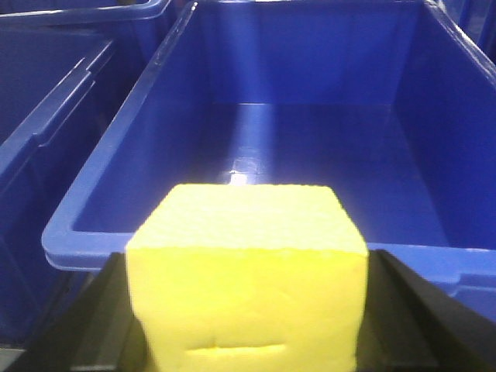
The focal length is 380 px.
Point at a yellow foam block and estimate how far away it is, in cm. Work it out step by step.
Pixel: (246, 275)
Endpoints: (127, 277), (366, 277)
Apparent span = 366 − 127 = 239 px
True span ≈ 4.9 cm
Depth = focal length × true span ÷ apparent span = 380 × 4.9 ÷ 239 = 7.8 cm
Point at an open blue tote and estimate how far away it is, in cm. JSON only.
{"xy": [310, 155], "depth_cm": 54.8}
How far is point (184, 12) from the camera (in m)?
0.536
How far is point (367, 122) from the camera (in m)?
0.611
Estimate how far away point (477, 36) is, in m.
0.618
